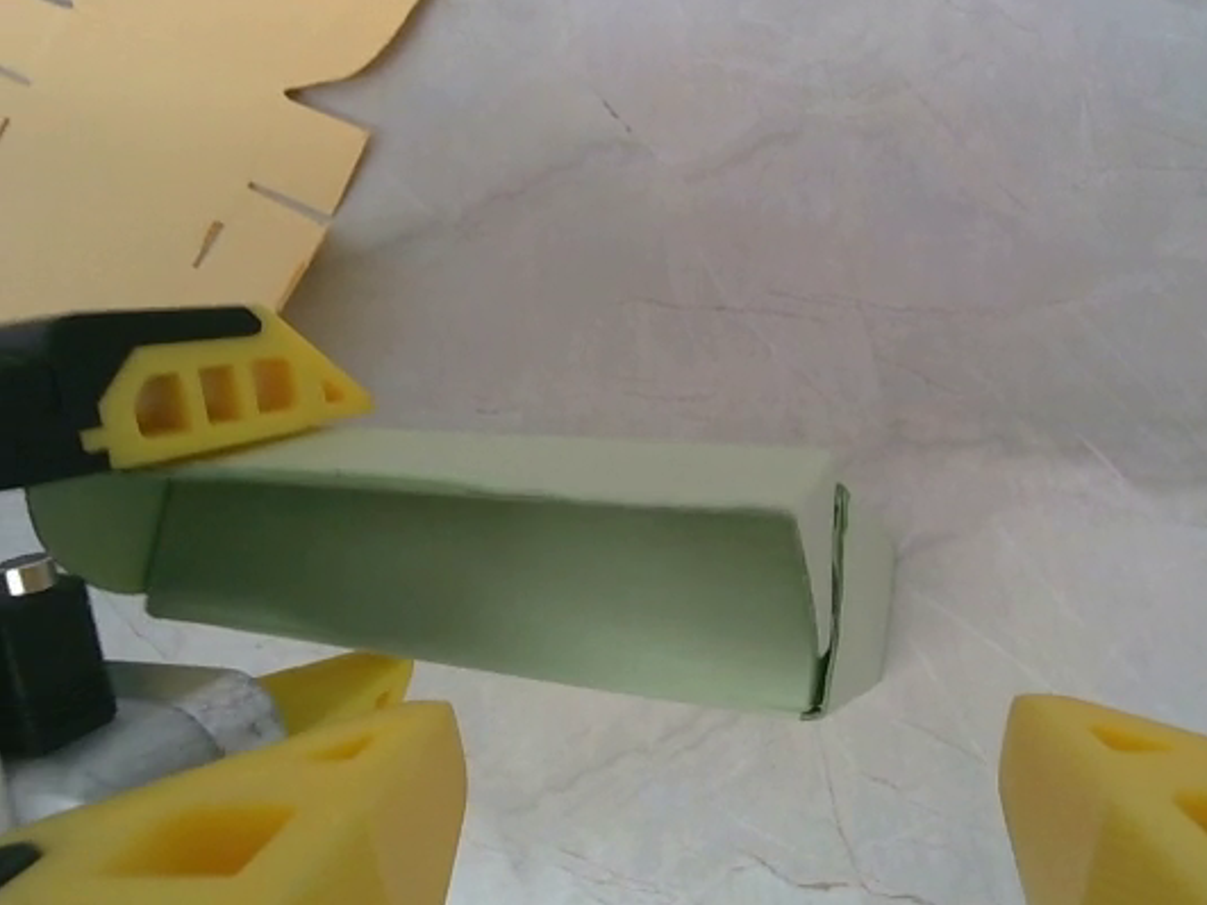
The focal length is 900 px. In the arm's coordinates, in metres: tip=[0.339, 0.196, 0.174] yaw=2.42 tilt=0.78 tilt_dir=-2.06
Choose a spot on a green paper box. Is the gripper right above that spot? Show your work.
Green paper box: pixel (658, 569)
Going straight down, the gripper lands at: (817, 718)
Gap right in the picture ≈ -0.027 m
Gap up in the picture ≈ 0.026 m
Picture right, in the arm's axes = (cos(yaw), sin(yaw)) = (cos(2.42), sin(2.42)) = (-0.751, 0.661)
Picture up, in the arm's axes = (-sin(yaw), cos(yaw)) = (-0.661, -0.751)
Move = gap right × picture right + gap up × picture up = -0.027 × (-0.751, 0.661) + 0.026 × (-0.661, -0.751) = (0.003, -0.037) m
Goal = tip + move = (0.339, 0.196) + (0.003, -0.037) = (0.342, 0.159) m
Distance to move = √(0.003² + (-0.037)²) = 0.037 m
Lined up (within 0.02 m)? 0.037 ≥ 0.02, so no
